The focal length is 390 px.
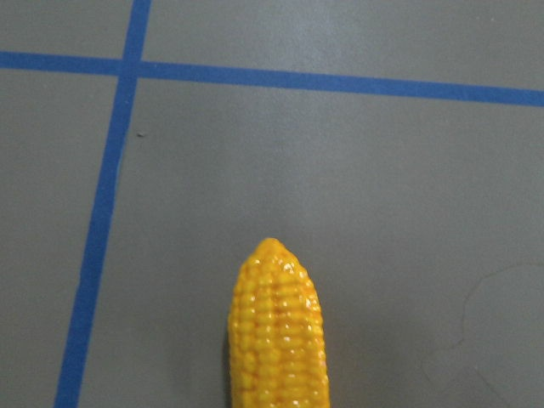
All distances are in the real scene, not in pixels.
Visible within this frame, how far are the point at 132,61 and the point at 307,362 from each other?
0.560ft

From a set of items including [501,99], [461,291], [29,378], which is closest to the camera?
[29,378]

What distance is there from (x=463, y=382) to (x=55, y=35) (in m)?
0.267

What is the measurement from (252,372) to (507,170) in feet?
0.537

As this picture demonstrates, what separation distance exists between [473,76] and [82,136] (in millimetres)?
210

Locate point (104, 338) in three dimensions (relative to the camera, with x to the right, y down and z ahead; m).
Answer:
(-0.074, 0.060, 0.173)

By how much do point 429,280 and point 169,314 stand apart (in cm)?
12.3

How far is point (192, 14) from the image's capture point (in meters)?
0.216

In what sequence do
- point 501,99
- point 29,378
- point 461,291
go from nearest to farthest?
point 29,378
point 461,291
point 501,99

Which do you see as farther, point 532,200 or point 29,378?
point 532,200

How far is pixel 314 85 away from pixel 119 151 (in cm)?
10.6

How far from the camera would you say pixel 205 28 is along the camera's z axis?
0.214 metres

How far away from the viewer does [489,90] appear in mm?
214

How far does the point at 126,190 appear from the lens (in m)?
0.190

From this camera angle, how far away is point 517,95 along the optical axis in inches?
8.45

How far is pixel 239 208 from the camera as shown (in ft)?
0.626

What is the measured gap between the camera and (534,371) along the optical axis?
181 mm

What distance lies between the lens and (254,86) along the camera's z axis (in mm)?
207

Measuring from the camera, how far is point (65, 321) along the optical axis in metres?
0.174

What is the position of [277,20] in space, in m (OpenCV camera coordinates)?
(0.003, -0.101, 0.217)

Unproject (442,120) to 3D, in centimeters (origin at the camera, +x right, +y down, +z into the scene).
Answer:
(9.1, -4.4, 20.9)

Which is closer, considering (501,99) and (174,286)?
(174,286)

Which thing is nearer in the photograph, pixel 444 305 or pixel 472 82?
pixel 444 305
